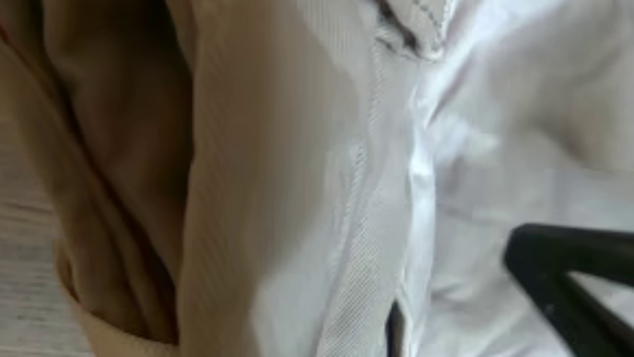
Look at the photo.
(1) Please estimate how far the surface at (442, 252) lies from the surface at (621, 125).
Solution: Approximately 9.0cm.
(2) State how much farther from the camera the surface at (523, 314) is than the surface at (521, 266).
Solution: The surface at (523, 314) is farther by 7.5cm.
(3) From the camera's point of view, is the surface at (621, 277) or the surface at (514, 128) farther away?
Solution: The surface at (514, 128) sits farther back.
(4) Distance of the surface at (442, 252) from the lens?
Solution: Roughly 30.2cm from the viewpoint.
